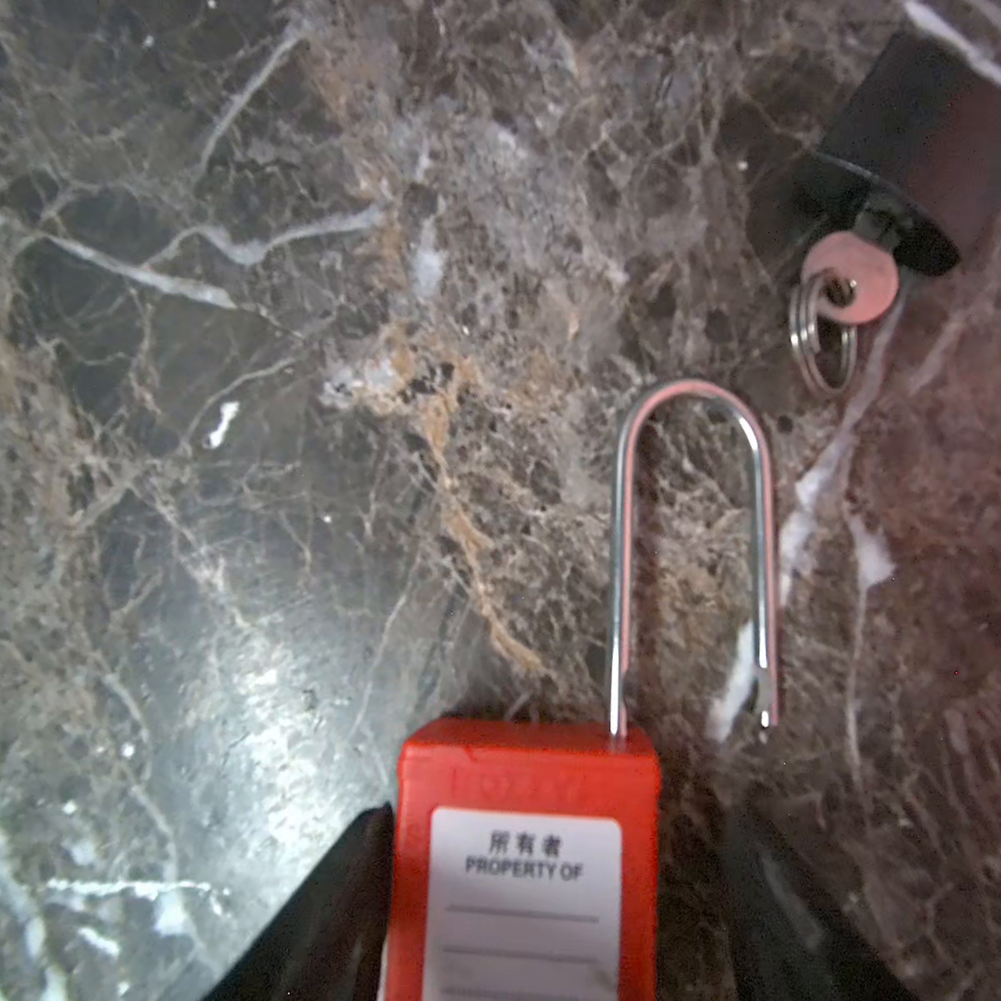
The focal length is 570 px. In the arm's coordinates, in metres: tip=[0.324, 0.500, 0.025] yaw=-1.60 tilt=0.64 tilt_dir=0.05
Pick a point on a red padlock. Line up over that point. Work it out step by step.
Red padlock: at (527, 866)
Going straight down, the gripper lands at: (547, 836)
Error right in the picture ≈ -0.003 m
Error up in the picture ≈ 0.000 m
Picture right, in the arm's axes = (cos(yaw), sin(yaw)) = (cos(-1.60), sin(-1.60)) = (-0.029, -1.000)
Picture up, in the arm's axes = (-sin(yaw), cos(yaw)) = (1.000, -0.029)
Move = error right × picture right + error up × picture up = -0.003 × (-0.029, -1.000) + 0.000 × (1.000, -0.029) = (0.000, 0.003) m
New position = tip + move = (0.324, 0.500) + (0.000, 0.003) = (0.324, 0.503) m
Length of the move = √(0.000² + 0.003²) = 0.003 m
Lined up before the move (within 0.02 m)? 0.003 < 0.02, so yes
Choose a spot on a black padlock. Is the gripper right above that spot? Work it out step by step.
Black padlock: at (921, 147)
Going straight down, the gripper lands at: (547, 836)
Error right in the picture ≈ 0.065 m
Error up in the picture ≈ 0.109 m
Picture right, in the arm's axes = (cos(yaw), sin(yaw)) = (cos(-1.60), sin(-1.60)) = (-0.029, -1.000)
Picture up, in the arm's axes = (-sin(yaw), cos(yaw)) = (1.000, -0.029)
Move = error right × picture right + error up × picture up = 0.065 × (-0.029, -1.000) + 0.109 × (1.000, -0.029) = (0.107, -0.068) m
New position = tip + move = (0.324, 0.500) + (0.107, -0.068) = (0.431, 0.432) m
Length of the move = √(0.107² + (-0.068)²) = 0.127 m
Lined up (within 0.02 m)? 0.127 ≥ 0.02, so no
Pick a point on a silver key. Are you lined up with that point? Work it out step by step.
Silver key: at (850, 278)
Going straight down, the gripper lands at: (547, 836)
Error right in the picture ≈ 0.055 m
Error up in the picture ≈ 0.091 m
Picture right, in the arm's axes = (cos(yaw), sin(yaw)) = (cos(-1.60), sin(-1.60)) = (-0.029, -1.000)
Picture up, in the arm's axes = (-sin(yaw), cos(yaw)) = (1.000, -0.029)
Move = error right × picture right + error up × picture up = 0.055 × (-0.029, -1.000) + 0.091 × (1.000, -0.029) = (0.089, -0.058) m
New position = tip + move = (0.324, 0.500) + (0.089, -0.058) = (0.413, 0.442) m
Length of the move = √(0.089² + (-0.058)²) = 0.106 m
Lined up (within 0.02 m)? 0.106 ≥ 0.02, so no
